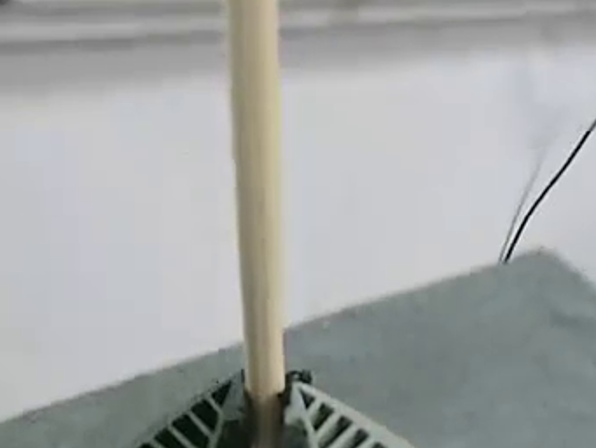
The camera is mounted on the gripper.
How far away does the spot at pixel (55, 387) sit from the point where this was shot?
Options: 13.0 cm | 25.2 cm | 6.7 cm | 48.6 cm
48.6 cm
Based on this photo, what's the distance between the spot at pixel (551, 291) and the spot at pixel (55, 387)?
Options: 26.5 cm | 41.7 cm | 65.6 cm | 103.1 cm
41.7 cm
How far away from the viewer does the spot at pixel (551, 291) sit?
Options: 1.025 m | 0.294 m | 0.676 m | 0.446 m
0.676 m
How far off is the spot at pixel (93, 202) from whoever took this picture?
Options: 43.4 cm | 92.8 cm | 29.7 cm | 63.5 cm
43.4 cm
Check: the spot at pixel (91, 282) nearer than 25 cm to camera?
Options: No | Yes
No
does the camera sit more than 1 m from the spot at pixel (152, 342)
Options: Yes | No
No
